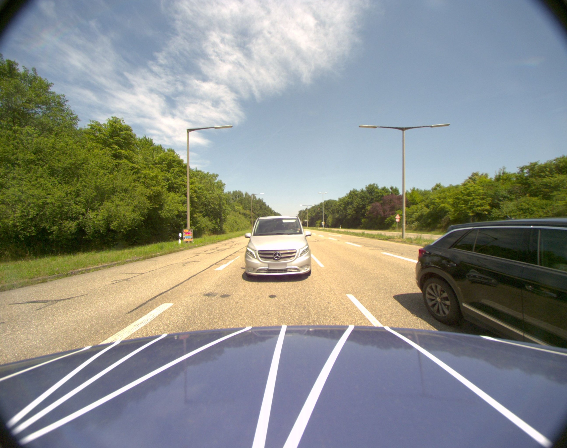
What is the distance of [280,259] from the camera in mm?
5185

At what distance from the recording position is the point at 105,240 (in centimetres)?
1426

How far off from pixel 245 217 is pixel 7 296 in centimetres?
6388

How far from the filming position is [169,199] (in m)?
17.3

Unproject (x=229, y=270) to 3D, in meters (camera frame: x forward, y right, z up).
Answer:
(7.41, -2.05, -1.64)

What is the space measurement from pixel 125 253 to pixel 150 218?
811 cm

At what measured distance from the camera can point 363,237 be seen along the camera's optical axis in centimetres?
2137

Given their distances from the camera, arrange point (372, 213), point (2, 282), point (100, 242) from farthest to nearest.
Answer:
point (372, 213), point (100, 242), point (2, 282)

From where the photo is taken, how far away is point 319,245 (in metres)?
15.0

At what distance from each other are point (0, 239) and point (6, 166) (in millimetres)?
3464

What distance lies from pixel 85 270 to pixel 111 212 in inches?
187

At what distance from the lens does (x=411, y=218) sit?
38.4m

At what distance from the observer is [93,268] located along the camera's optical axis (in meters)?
7.47

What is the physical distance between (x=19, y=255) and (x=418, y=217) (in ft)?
152

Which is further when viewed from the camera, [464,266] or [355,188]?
[355,188]

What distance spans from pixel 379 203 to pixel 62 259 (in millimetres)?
50584

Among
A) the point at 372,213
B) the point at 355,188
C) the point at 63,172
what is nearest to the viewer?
the point at 63,172

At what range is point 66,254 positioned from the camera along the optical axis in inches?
462

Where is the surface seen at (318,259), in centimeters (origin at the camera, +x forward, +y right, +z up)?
(942, 159, -155)

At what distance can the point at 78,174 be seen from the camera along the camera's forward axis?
34.5ft

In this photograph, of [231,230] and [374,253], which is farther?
[231,230]

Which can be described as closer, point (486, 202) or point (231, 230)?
point (486, 202)

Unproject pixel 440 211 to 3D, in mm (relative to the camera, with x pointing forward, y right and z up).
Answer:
(32327, 25261, 2350)
